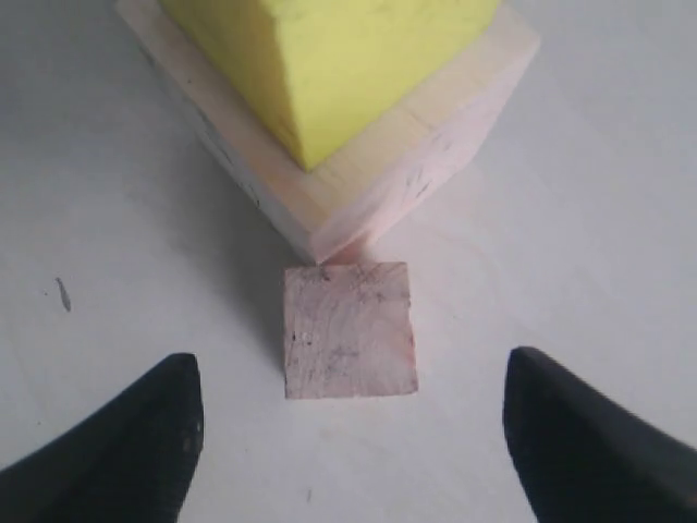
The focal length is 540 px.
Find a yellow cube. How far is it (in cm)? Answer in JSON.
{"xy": [318, 65], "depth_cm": 9.0}
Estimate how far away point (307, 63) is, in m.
0.087
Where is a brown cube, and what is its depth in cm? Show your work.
Location: (350, 338)
Edges: (347, 266), (352, 396)
Size in pixels = sqrt((352 - 347)**2 + (396 - 266)**2) = 130 px
Actual size ~ 3.7 cm
Depth = focal length * actual size / size in pixels = 540 * 3.7 / 130 = 15.4 cm
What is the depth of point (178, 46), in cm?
13.9
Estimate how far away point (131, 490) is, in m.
0.085
